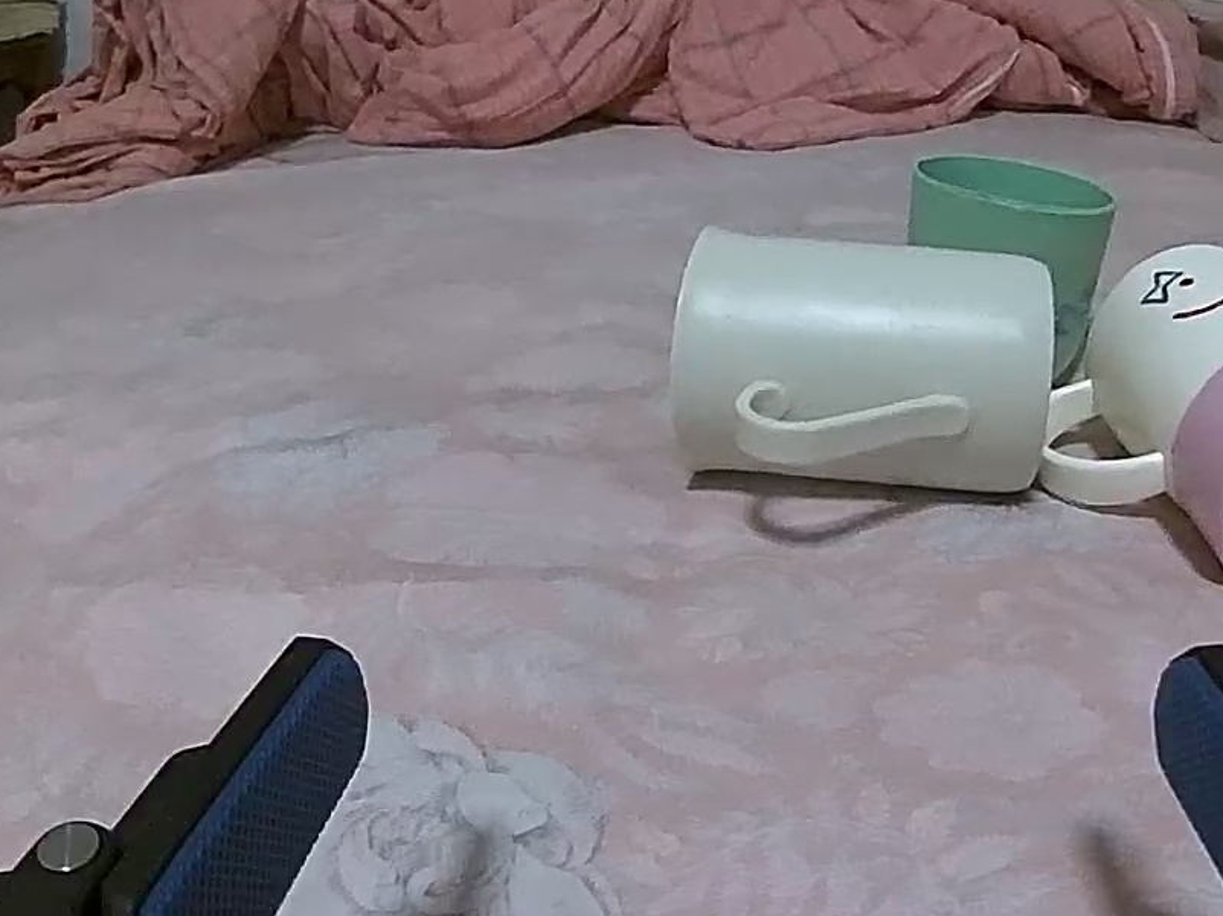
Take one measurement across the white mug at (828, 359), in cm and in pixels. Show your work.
Real size ≈ 11.0 cm
Endpoints: (673, 348), (1050, 375)
Apparent size = sqrt((1050 - 673)^2 + (375 - 348)^2) = 378 px
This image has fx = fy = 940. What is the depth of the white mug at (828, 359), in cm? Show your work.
Distance from the camera = focal length * real size / apparent size = 940 * 11.0 / 378 = 27.4 cm
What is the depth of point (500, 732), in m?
0.18
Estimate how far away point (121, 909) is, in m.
0.06
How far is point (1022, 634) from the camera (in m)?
0.22
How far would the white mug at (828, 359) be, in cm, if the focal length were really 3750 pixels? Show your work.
Distance from the camera = focal length * real size / apparent size = 3750 * 11.0 / 378 = 109.1 cm
